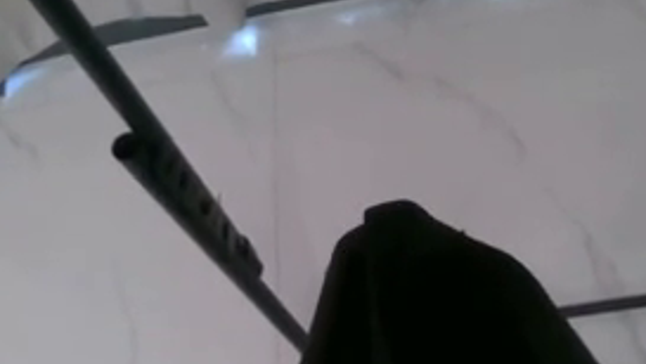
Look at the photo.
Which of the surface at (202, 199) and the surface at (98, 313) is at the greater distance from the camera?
The surface at (98, 313)
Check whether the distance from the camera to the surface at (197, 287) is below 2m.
Yes
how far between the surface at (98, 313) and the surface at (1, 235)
About 0.28m
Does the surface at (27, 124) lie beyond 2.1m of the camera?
No
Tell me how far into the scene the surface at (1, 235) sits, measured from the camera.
About 1.48m
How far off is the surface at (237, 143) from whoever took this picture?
About 1.47m
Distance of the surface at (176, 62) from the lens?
About 1.59m
